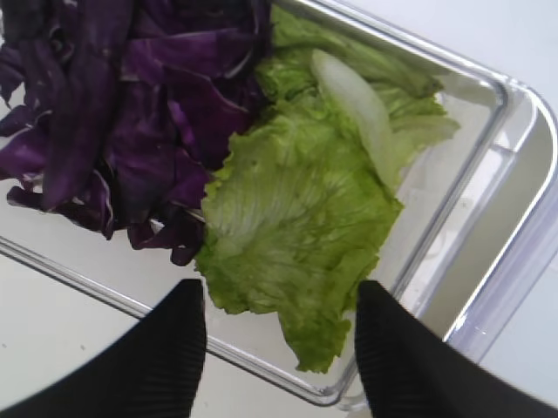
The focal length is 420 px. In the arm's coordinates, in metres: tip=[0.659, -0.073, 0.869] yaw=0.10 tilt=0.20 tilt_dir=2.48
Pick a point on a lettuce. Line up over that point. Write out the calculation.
Lettuce: pixel (296, 210)
Where the gripper would land: (301, 241)
Offset right in the picture: about -0.003 m
Offset up in the picture: about 0.012 m
Picture right, in the arm's axes = (cos(yaw), sin(yaw)) = (cos(0.10), sin(0.10)) = (0.995, 0.100)
Picture up, in the arm's axes = (-sin(yaw), cos(yaw)) = (-0.100, 0.995)
Move = offset right * picture right + offset up * picture up = -0.003 * (0.995, 0.100) + 0.012 * (-0.100, 0.995) = (-0.004, 0.012) m
Target = tip + move = (0.659, -0.073) + (-0.004, 0.012) = (0.655, -0.061) m
Distance to move = sqrt((-0.004)^2 + 0.012^2) = 0.013 m
Lined up already (within 0.02 m)? 0.013 < 0.02, so yes
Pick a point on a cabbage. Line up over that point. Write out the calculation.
Cabbage: pixel (114, 114)
Where the gripper would land: (301, 241)
Offset right in the picture: about -0.079 m
Offset up in the picture: about 0.050 m
Picture right, in the arm's axes = (cos(yaw), sin(yaw)) = (cos(0.10), sin(0.10)) = (0.995, 0.100)
Picture up, in the arm's axes = (-sin(yaw), cos(yaw)) = (-0.100, 0.995)
Move = offset right * picture right + offset up * picture up = -0.079 * (0.995, 0.100) + 0.050 * (-0.100, 0.995) = (-0.084, 0.042) m
Target = tip + move = (0.659, -0.073) + (-0.084, 0.042) = (0.575, -0.031) m
Distance to move = sqrt((-0.084)^2 + 0.042^2) = 0.094 m
Lined up already (within 0.02 m)? 0.094 >= 0.02, so no
